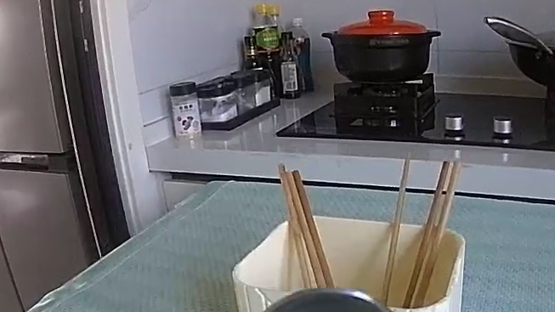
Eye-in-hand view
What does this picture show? A kitchen with a cream container of chopsticks on a table with a pale green cover, and behind it a counter with seasoning jars, bottles and a black pot with a red lid on a stove.
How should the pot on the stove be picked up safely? By both side handles, with mitts if hot
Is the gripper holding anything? Nothing that can be seen
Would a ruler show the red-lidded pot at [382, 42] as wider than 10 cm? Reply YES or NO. YES
